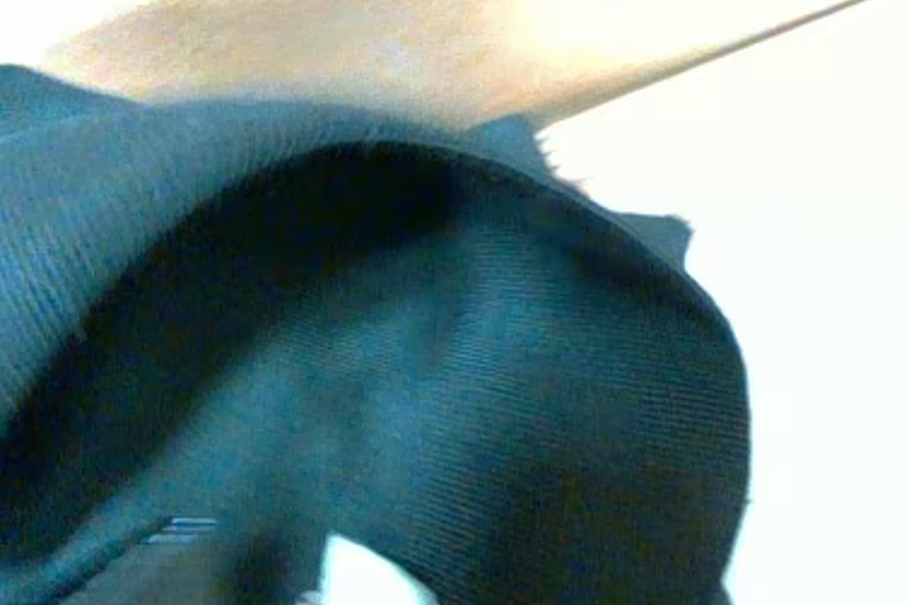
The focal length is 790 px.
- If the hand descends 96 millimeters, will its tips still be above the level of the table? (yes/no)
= yes
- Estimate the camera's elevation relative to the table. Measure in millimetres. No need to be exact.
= 277
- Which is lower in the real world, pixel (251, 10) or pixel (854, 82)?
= pixel (854, 82)
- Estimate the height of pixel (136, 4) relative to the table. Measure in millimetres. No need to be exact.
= 148
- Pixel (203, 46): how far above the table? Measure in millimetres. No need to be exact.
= 125
